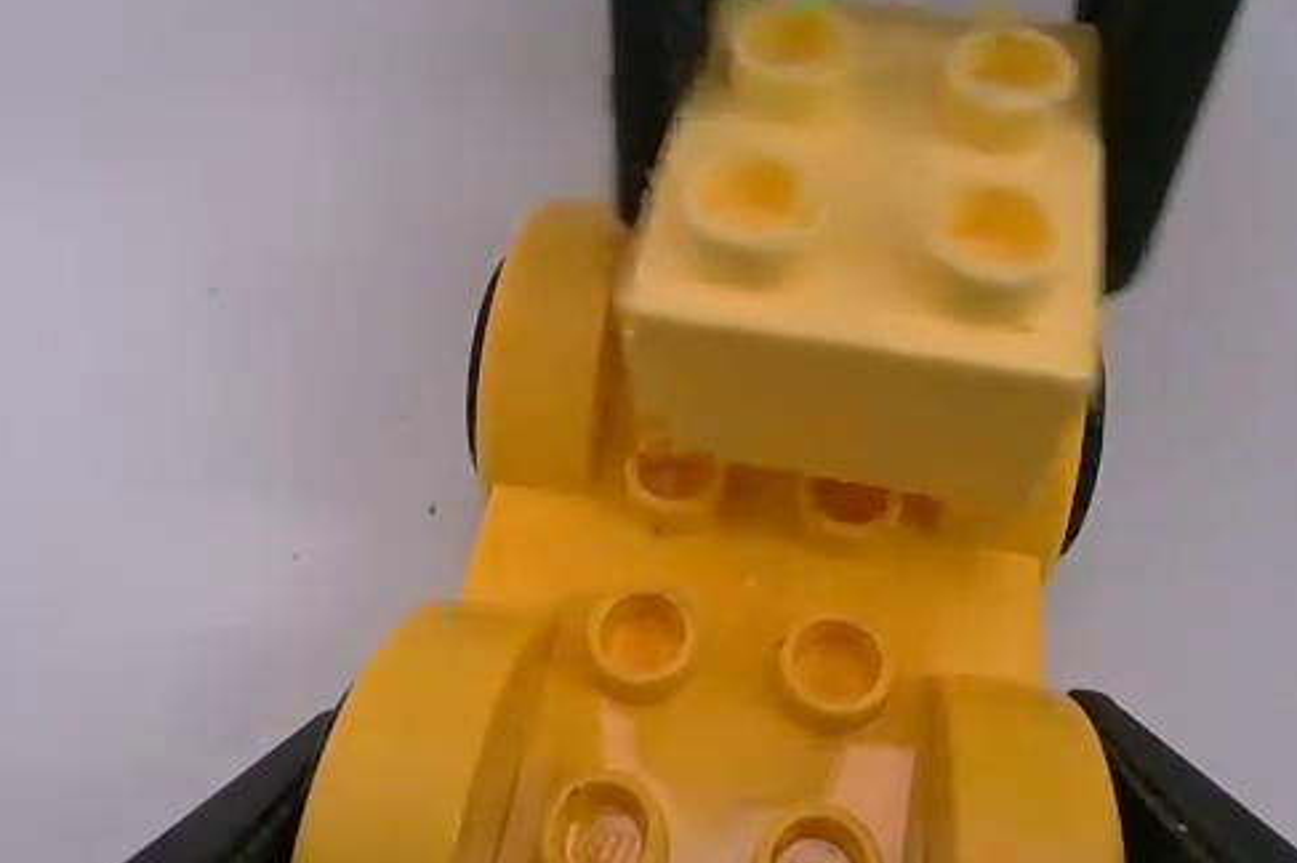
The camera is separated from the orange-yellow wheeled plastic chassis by 9.2 cm.
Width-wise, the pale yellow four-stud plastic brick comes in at 3.3 cm.
